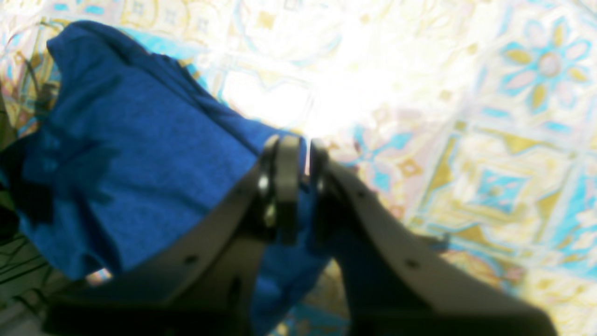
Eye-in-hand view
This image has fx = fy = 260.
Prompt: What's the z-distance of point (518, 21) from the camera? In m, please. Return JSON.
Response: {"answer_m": 0.158}

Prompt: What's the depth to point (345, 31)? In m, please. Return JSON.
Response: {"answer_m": 0.177}

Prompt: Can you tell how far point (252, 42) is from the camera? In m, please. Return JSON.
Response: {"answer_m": 0.187}

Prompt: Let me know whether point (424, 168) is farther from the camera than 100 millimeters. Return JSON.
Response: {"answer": true}

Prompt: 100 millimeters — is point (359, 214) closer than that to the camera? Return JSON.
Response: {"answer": true}

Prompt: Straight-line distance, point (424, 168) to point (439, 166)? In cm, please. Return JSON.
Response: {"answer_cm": 1.0}

